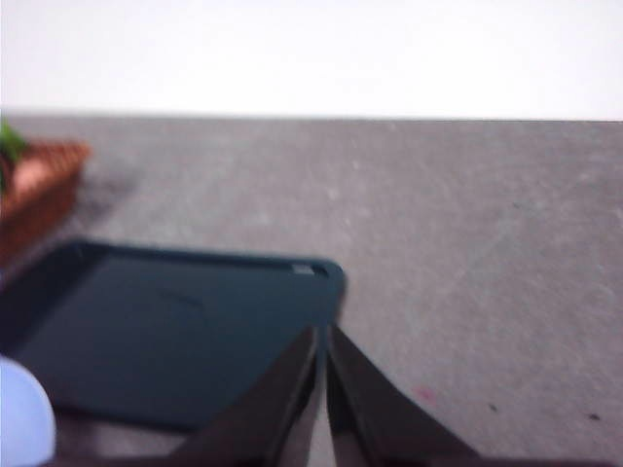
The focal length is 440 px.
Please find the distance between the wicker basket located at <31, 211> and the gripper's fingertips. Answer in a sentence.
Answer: The wicker basket located at <31, 211> lies roughly 0.386 metres from the fingertips.
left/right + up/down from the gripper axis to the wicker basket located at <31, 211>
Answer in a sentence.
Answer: To center the wicker basket located at <31, 211> on the tool axis, the gripper moves 0.262 metres left and 0.056 metres down.
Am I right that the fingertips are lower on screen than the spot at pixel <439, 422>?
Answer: No.
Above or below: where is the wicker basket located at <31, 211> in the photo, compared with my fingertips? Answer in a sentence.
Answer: In the photo, the wicker basket located at <31, 211> is above the fingertips.
